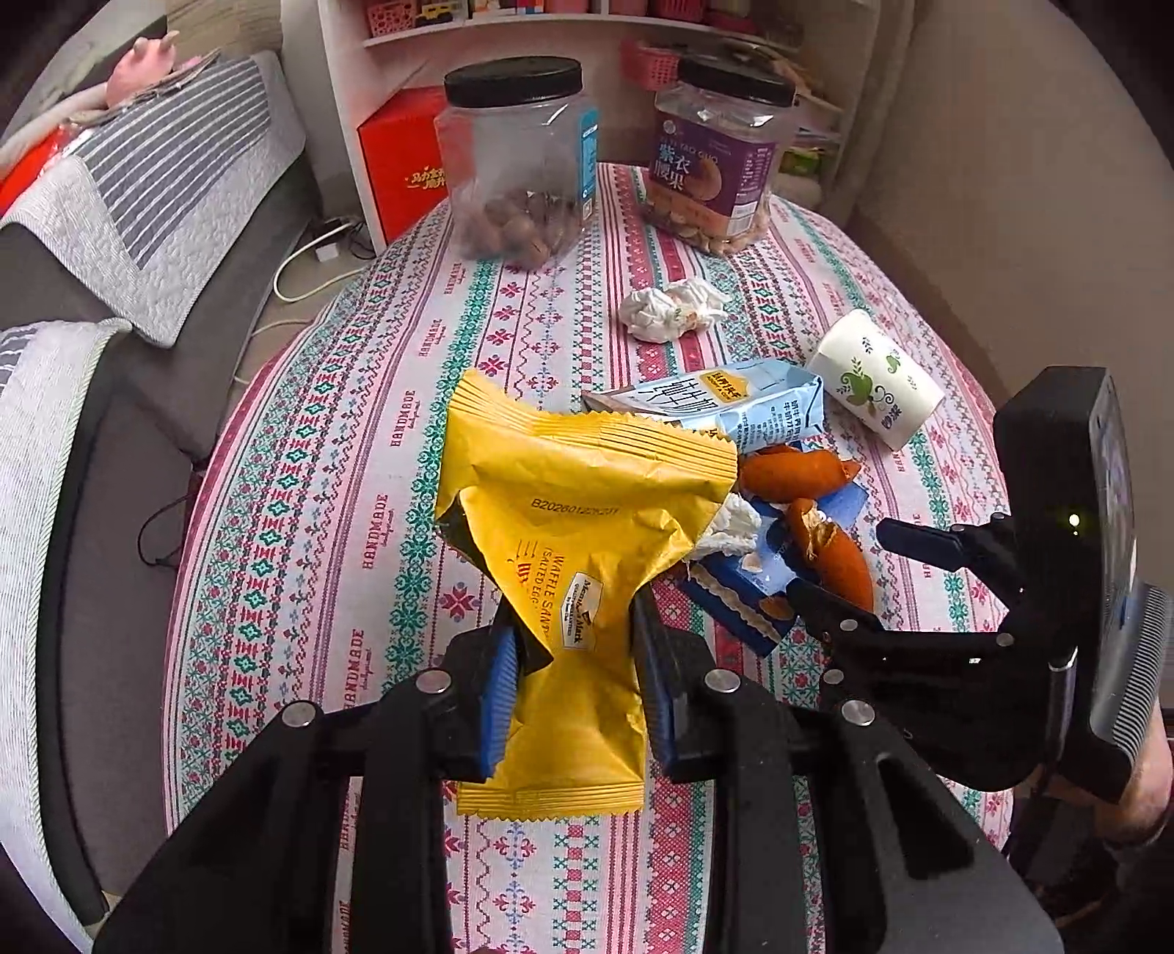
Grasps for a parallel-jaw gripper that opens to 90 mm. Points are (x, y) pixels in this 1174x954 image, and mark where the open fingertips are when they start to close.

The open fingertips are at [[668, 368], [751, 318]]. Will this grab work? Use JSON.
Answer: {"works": false, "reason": "misses"}

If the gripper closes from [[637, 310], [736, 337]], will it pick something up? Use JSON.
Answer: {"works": false, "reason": "slips"}

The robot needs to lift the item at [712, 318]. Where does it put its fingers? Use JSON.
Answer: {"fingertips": [[649, 352], [733, 305]]}

